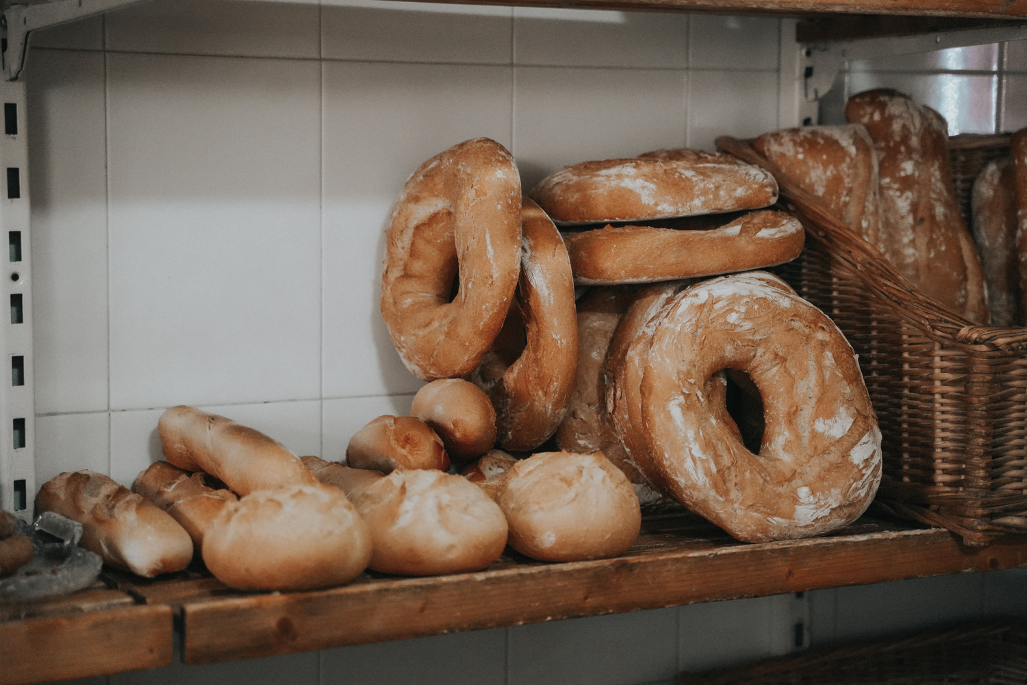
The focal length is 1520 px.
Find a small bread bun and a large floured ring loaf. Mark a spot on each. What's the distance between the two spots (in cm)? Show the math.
Small bread bun: at (287, 540), depth ≈ 105.5 cm
Large floured ring loaf: at (795, 405), depth ≈ 125.4 cm
Difference in the image plane ≈ 39.8 cm
Depth difference = 125.4 - 105.5 = 19.9 cm
Distance = √(difference in the image plane² + depth difference²) = √(39.8² + 19.9²) = 44.5 cm
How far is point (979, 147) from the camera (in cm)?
149.6
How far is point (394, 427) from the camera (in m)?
1.241
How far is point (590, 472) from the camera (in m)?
1.170
